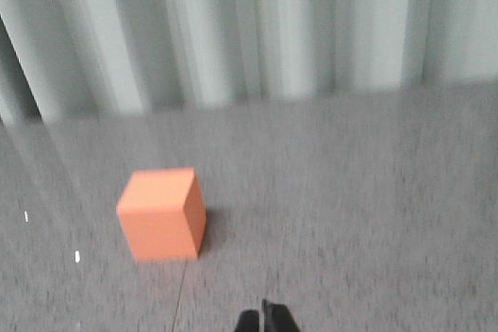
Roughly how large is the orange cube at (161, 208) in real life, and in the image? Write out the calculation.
Real span ≈ 8.4 cm
Endpoints: (159, 170), (164, 259)
Apparent span = √((164 − 159)² + (259 − 170)²) = 89 px
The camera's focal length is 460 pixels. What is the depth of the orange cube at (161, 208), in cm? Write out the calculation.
Depth = focal length × real span ÷ apparent span = 460 × 8.4 ÷ 89 = 43.4 cm
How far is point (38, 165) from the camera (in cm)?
60.1
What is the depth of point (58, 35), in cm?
67.6
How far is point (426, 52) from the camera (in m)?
0.689
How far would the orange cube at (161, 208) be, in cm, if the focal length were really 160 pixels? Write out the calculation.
Depth = focal length × real span ÷ apparent span = 160 × 8.4 ÷ 89 = 15.1 cm
